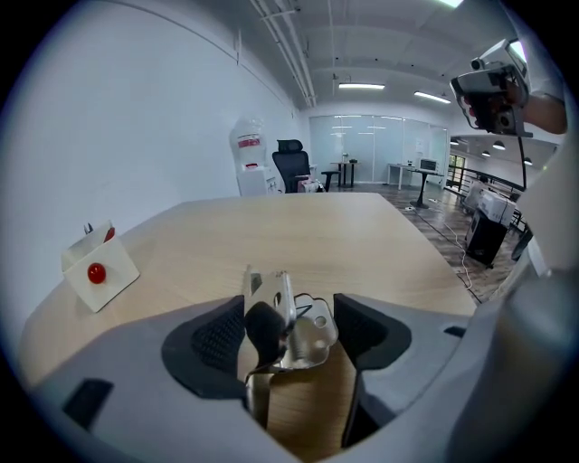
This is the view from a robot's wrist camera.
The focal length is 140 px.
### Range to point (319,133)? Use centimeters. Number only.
408.9

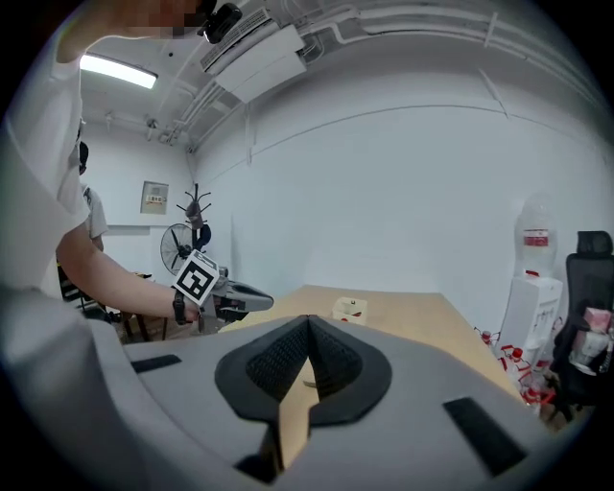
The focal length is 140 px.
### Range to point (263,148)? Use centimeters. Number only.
142.9

